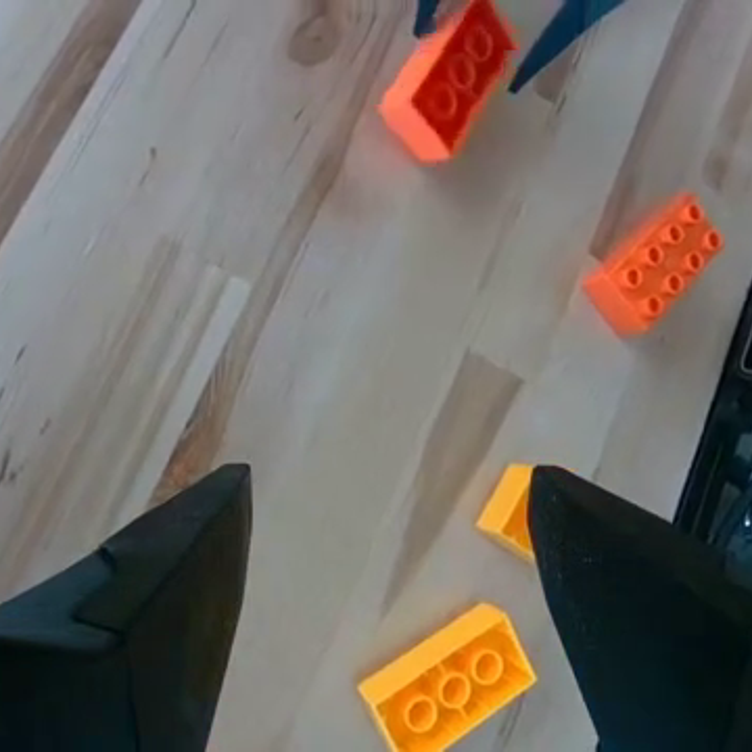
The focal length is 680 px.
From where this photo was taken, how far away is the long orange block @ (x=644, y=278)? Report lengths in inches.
Looks like 11.9 in.
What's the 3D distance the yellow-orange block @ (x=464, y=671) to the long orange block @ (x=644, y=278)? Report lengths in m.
That's roughly 0.187 m.
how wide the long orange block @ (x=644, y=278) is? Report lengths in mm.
I'd put it at 35 mm.
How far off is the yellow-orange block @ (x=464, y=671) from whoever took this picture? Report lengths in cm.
The yellow-orange block @ (x=464, y=671) sits about 26.5 cm away.
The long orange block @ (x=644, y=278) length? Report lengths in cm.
It measures roughly 6.7 cm.
